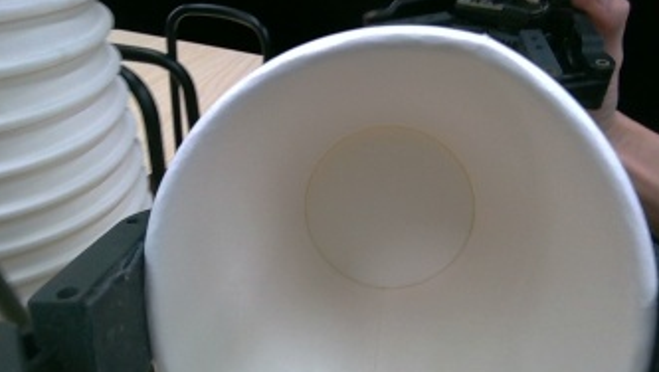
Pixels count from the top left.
Q1. The cup @ (394, 258) closer than 5 cm to the lens?
A1. no

Q2. What's farther from the viewpoint: point (95, 309) or point (477, 369)?
A2. Point (477, 369), it's more distant.

Q3. What's the distance from my viewpoint to point (464, 186)?
A3. Approximately 11.2 cm.

Q4. What's the distance to point (369, 264) from the camera position?
A4. That's 13.5 cm.

Q5. what is distance of point (200, 256) to the camera
A5. About 8.2 cm from the camera.

Q6. Between point (428, 149) and point (78, 226), how much farther out is the latter?
A6. Roughly 2.1 cm farther from the camera.

Q7. So how far is point (464, 186) from the cup @ (394, 258)?
A7. Around 3.4 cm, point to point.

